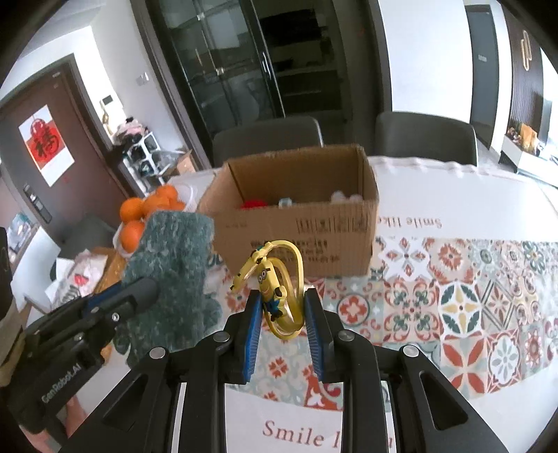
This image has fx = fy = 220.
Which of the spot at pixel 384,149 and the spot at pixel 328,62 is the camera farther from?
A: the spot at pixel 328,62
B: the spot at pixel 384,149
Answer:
A
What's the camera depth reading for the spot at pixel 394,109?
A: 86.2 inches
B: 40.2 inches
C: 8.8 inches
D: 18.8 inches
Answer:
B
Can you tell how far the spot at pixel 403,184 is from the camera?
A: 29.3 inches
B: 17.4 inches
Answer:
B
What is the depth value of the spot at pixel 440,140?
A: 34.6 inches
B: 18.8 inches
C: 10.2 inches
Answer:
B
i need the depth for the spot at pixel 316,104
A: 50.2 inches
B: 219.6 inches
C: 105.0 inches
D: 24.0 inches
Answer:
C
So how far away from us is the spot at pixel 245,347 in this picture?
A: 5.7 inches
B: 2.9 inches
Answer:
B
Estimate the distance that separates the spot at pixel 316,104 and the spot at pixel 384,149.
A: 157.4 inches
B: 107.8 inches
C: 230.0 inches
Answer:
B
